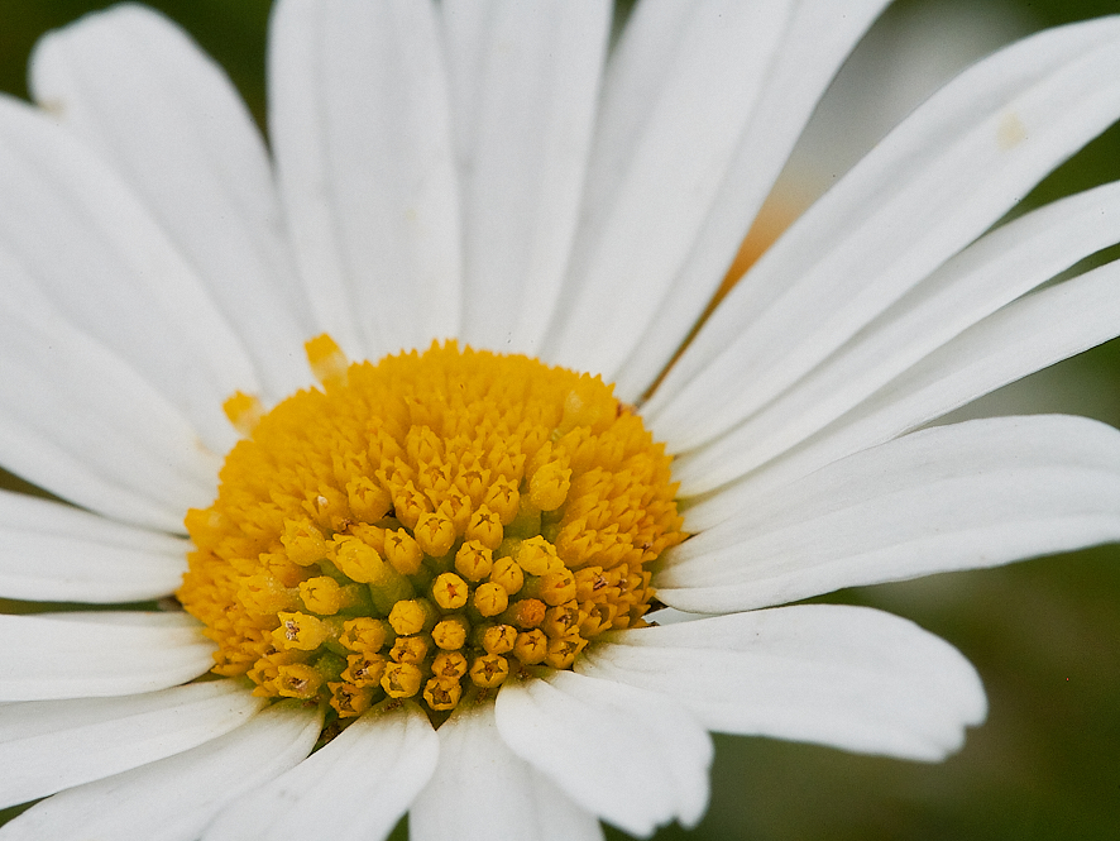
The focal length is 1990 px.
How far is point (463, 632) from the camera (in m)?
0.074
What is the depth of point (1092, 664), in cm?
8.9
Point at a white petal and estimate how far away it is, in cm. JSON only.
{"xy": [808, 678], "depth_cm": 6.3}
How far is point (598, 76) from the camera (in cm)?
8.9
